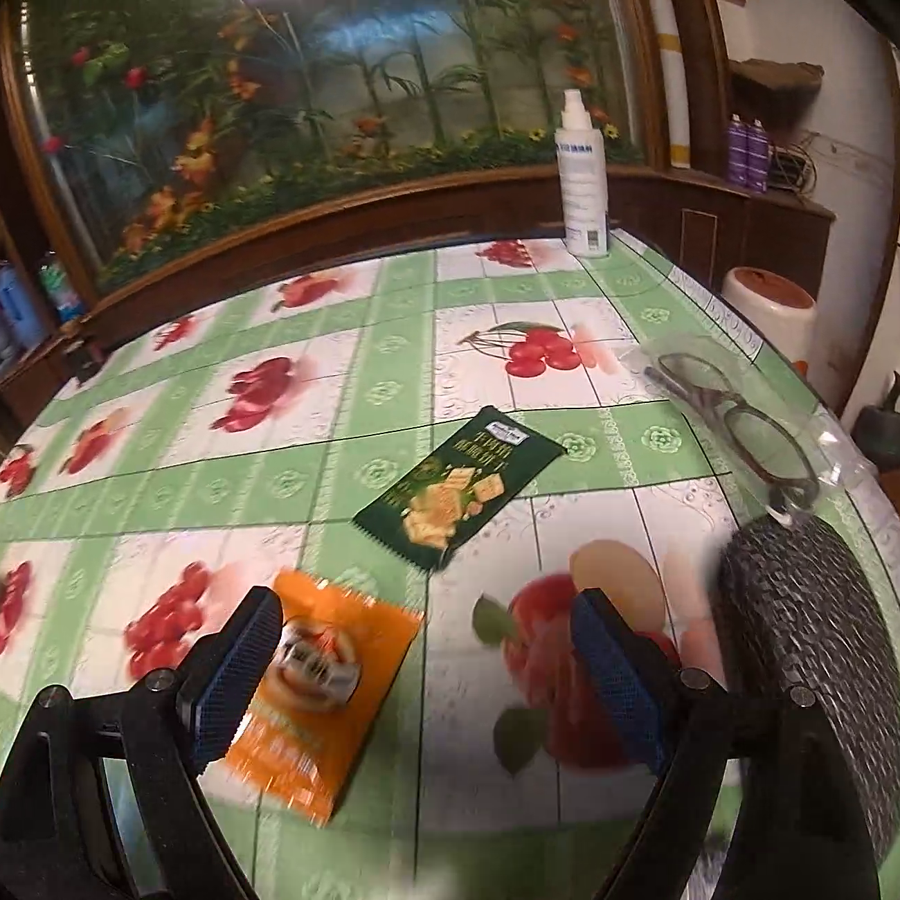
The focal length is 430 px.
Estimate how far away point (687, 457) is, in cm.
18.0
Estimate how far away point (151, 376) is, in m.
0.377
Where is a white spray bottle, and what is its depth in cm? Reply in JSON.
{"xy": [579, 145], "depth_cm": 26.8}
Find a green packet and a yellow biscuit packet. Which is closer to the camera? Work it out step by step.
Green packet: at (456, 489), depth ≈ 18.3 cm
Yellow biscuit packet: at (345, 642), depth ≈ 15.0 cm
Depths: 15.0 < 18.3
Closer to the camera: yellow biscuit packet
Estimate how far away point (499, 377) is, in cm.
24.5
